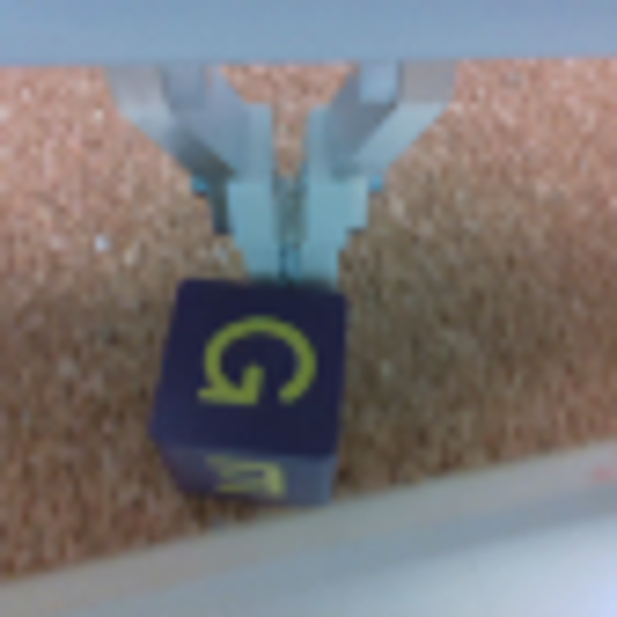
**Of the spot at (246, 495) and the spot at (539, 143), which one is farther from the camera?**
the spot at (539, 143)

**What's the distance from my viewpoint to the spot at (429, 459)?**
~172 mm

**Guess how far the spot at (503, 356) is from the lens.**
~184 mm

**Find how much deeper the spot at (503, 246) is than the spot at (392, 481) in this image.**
~28 mm

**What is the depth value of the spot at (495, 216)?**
~203 mm

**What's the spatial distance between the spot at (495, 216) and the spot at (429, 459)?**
~69 mm

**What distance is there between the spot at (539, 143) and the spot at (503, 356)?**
~67 mm

